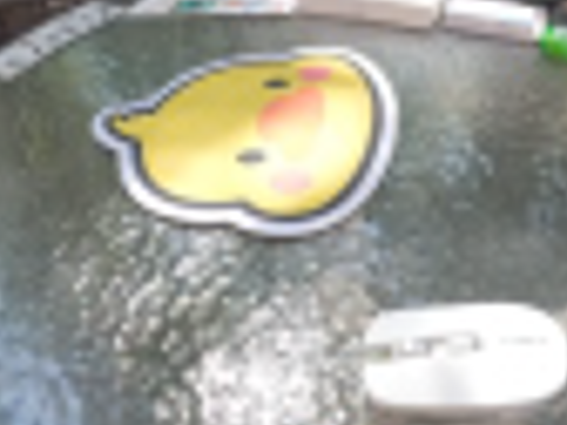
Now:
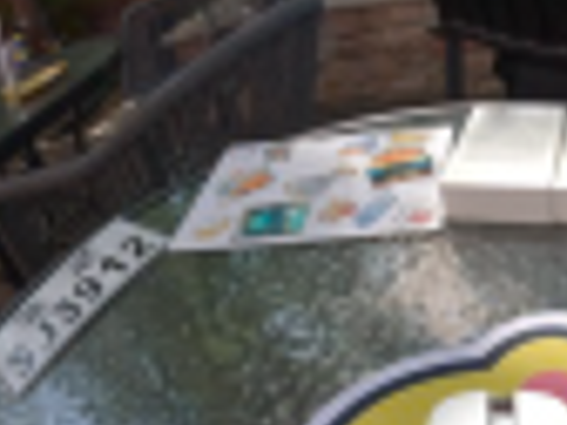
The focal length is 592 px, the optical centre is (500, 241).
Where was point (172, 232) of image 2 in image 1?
[129, 5]
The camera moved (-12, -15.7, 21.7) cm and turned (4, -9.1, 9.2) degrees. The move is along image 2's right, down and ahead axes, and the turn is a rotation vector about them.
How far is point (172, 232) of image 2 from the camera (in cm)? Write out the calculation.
Same point in image 1: (129, 5)
Lens distortion: too large to triangulate
Depth by eye: about 40.4 cm
